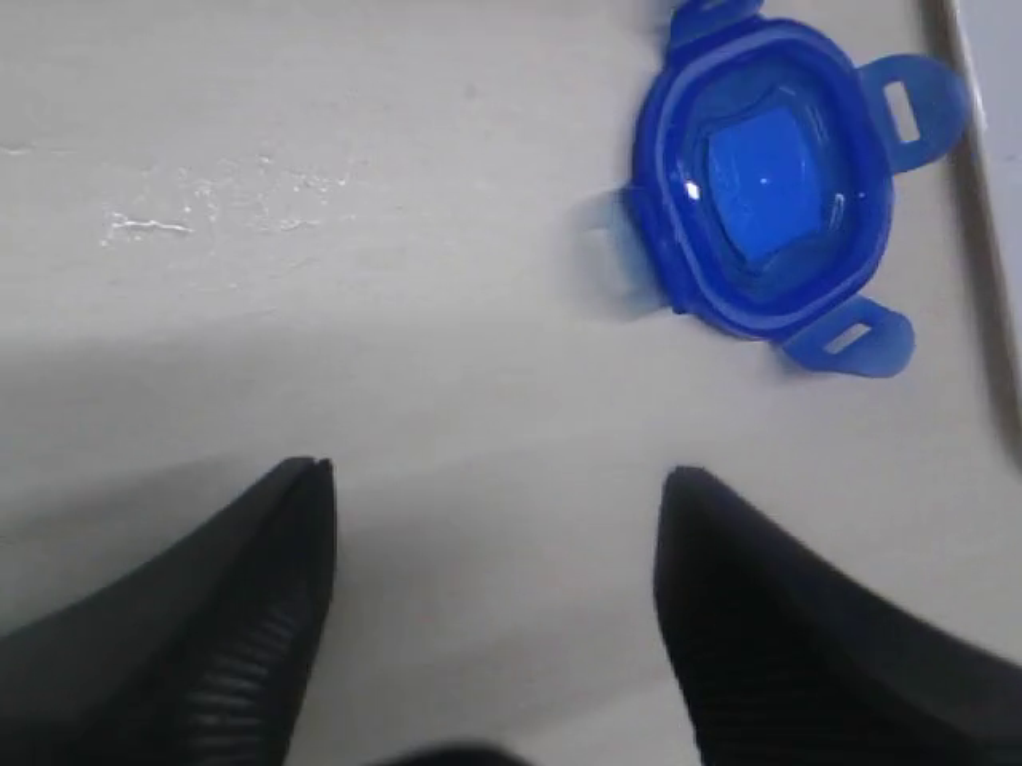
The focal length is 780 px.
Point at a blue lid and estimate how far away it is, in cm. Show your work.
Location: (772, 150)
Opposite edges: (751, 337), (822, 35)
Apparent span = √((822 - 751)² + (337 - 35)²) = 310 px
Actual span ≈ 8.7 cm
Depth = focal length · actual span / apparent span = 780 · 8.7 / 310 = 21.9 cm
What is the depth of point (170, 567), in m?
0.09
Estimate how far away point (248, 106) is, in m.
0.16
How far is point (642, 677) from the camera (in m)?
0.20
